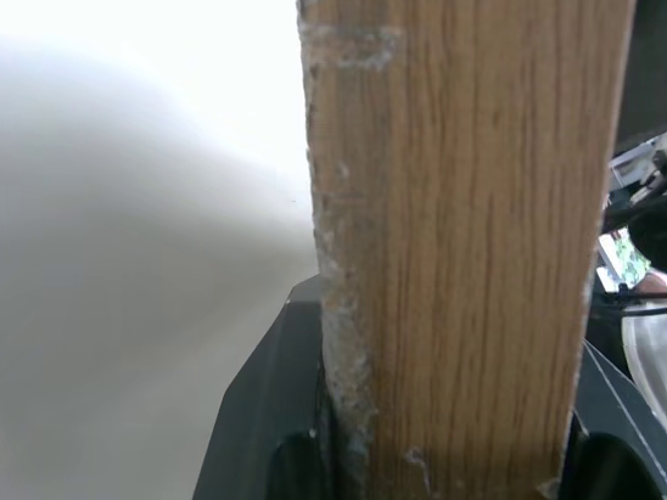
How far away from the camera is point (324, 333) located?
60 mm

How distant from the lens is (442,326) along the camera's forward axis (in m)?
0.056

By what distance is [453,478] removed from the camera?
60 millimetres

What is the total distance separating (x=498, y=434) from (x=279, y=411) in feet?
0.089

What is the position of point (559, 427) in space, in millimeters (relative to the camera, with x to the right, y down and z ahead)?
(28, 22, 57)

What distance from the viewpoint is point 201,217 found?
16.5 cm

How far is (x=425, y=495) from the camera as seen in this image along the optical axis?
0.200ft

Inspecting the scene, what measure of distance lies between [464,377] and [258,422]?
0.025 meters

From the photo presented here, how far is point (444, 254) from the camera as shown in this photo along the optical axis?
2.16 inches

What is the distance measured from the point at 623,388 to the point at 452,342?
2.9 centimetres

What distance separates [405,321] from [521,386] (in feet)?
0.053

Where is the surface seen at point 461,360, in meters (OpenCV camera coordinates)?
(0.015, 0.013, 0.056)

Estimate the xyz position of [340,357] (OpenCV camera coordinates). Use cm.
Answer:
(0.1, 1.3, 5.8)

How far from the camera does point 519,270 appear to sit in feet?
0.180

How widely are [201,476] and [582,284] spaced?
0.164 feet

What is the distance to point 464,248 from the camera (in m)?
0.055

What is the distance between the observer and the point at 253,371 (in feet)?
0.214

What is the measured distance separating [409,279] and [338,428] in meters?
0.022
